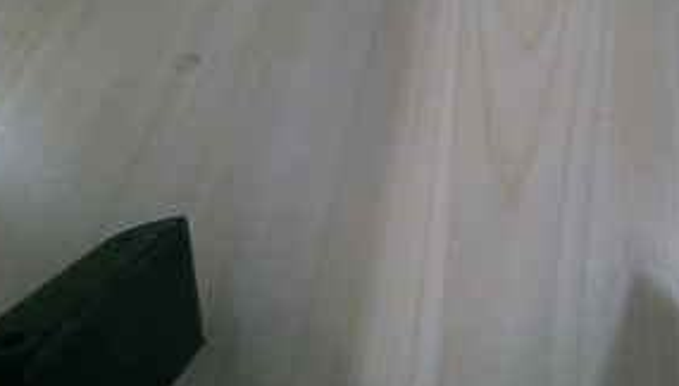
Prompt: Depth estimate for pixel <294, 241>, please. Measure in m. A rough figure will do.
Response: 0.11m

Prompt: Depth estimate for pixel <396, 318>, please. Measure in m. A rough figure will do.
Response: 0.10m

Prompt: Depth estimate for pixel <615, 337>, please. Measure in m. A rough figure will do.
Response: 0.09m

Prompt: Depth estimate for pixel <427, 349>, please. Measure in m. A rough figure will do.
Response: 0.09m

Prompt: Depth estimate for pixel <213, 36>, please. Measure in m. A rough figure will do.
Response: 0.13m

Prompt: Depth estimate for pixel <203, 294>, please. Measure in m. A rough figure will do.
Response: 0.10m

